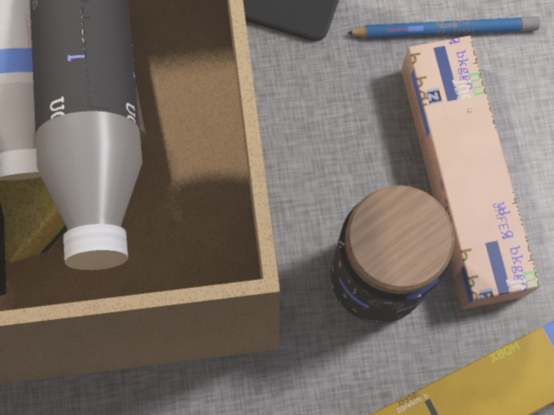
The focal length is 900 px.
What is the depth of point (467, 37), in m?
0.622
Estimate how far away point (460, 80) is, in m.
0.613
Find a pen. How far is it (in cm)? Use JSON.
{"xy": [447, 28], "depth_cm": 65.6}
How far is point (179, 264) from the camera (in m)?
0.616
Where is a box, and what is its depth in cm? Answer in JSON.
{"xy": [468, 172], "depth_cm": 59.6}
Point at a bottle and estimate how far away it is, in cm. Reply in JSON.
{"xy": [86, 122], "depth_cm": 43.2}
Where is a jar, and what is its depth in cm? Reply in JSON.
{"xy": [391, 253], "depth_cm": 50.1}
